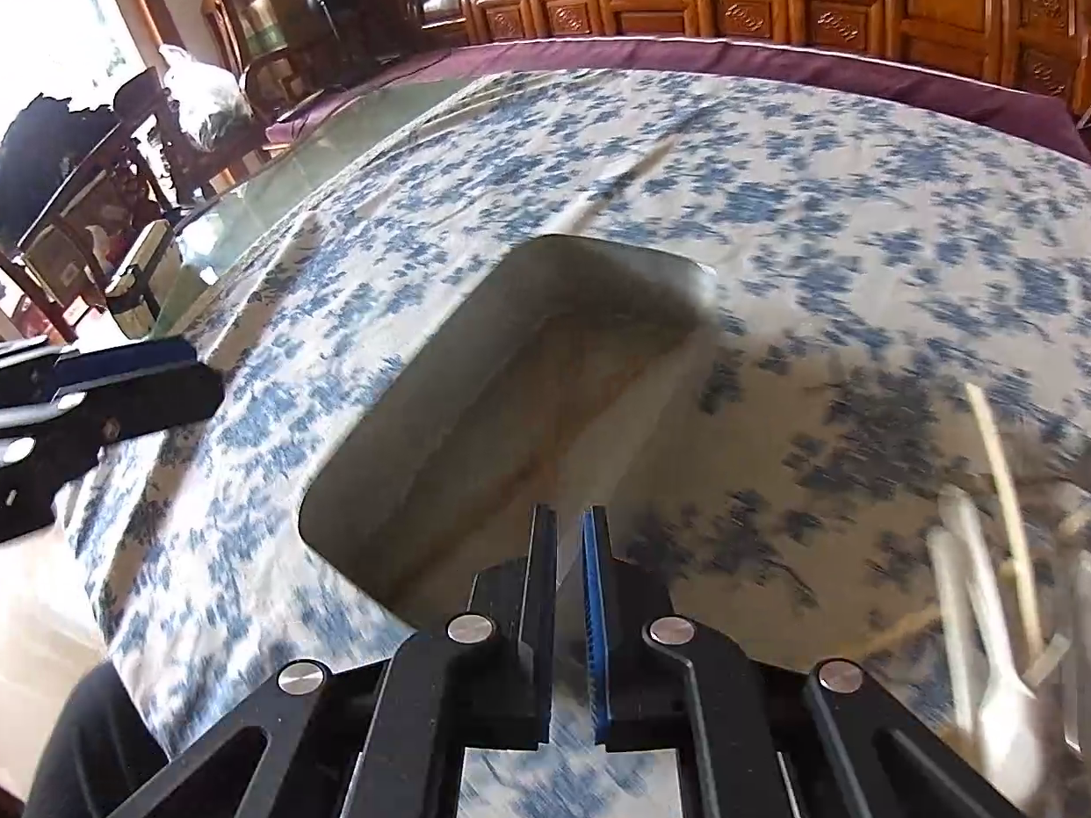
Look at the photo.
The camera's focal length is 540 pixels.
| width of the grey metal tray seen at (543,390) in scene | 5 inches |
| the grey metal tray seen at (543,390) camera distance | 12 inches |
